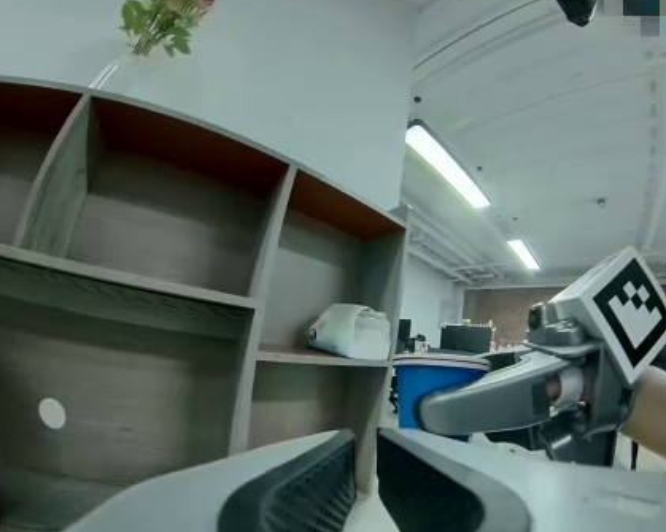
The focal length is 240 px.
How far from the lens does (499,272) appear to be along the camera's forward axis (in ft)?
13.686

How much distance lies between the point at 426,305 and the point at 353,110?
169.78 inches

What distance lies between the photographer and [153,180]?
1.186 feet

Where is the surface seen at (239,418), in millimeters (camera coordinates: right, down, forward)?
(-129, 193, 265)

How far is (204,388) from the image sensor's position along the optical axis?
0.348 metres

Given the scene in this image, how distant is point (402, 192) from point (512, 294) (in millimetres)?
3393

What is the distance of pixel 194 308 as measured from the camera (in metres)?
0.363

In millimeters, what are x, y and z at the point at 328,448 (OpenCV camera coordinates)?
(-3, 72, 78)

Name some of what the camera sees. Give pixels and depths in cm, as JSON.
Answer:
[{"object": "shelf", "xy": [166, 289], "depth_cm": 24.8}, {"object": "cup", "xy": [418, 378], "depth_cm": 13.7}]

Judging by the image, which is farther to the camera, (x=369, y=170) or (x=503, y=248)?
(x=503, y=248)

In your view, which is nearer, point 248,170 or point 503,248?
point 248,170

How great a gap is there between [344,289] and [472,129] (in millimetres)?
2134

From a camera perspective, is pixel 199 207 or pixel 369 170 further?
pixel 369 170

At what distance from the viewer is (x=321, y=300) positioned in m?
0.500

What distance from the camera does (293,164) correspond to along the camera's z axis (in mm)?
360

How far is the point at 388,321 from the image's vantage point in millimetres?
422

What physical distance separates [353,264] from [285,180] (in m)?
0.266

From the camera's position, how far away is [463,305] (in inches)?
193.04
